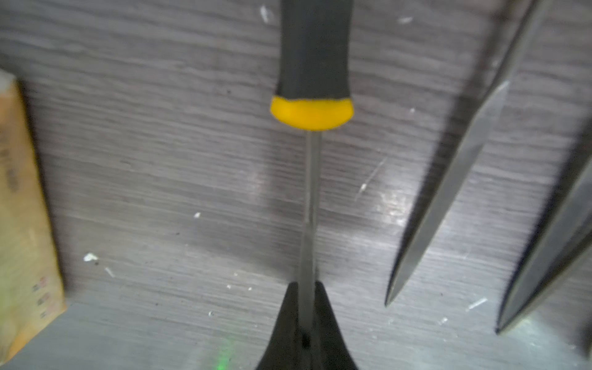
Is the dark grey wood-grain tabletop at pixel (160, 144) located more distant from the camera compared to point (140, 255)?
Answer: no
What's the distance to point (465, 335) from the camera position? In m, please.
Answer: 0.105 m
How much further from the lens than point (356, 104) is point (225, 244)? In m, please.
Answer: 0.030 m
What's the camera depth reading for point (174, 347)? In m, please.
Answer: 0.133 m
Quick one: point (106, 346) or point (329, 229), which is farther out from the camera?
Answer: point (106, 346)
